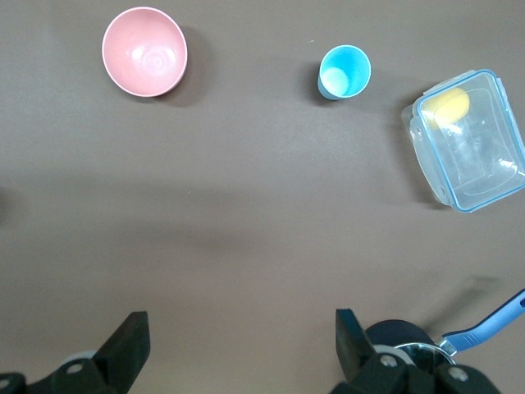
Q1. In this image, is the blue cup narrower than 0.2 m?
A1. yes

